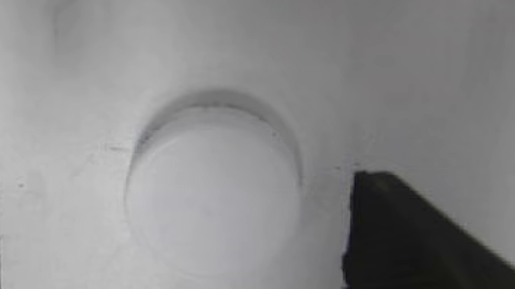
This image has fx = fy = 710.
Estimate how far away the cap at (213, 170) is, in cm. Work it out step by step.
Real span ≈ 4.3 cm
Edges: (213, 90), (213, 275)
Apparent span = 275 - 90 = 185 px
Depth = focal length * real span / apparent span = 710 * 4.3 / 185 = 16.5 cm
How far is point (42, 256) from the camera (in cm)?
17.9
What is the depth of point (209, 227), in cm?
16.5
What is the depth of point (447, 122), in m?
0.16
